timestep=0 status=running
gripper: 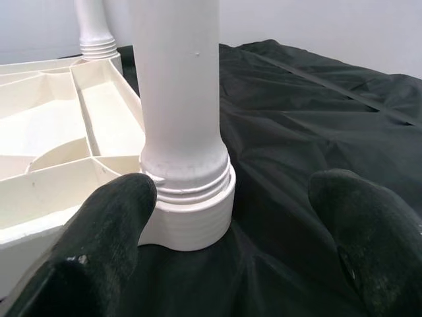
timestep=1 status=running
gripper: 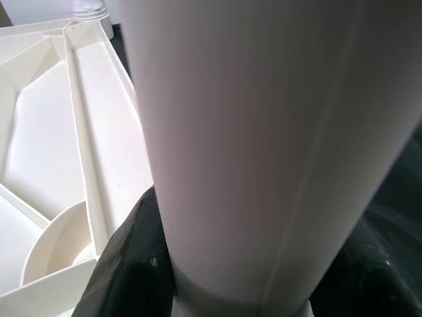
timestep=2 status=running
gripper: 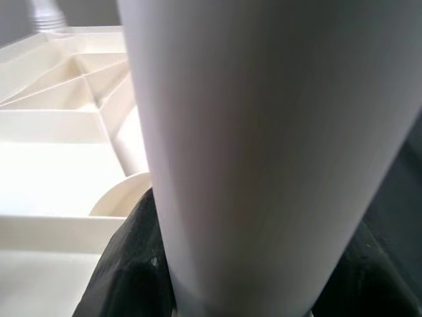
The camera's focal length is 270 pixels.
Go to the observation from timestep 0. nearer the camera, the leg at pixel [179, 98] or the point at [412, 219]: point at [412, 219]
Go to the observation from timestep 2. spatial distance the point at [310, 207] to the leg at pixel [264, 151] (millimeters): 17
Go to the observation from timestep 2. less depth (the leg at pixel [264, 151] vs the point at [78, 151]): leg at pixel [264, 151]
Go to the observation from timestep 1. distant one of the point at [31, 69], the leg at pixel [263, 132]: point at [31, 69]
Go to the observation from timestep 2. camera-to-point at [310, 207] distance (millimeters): 53
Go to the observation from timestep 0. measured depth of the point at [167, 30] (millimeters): 97
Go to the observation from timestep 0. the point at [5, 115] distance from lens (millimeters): 281
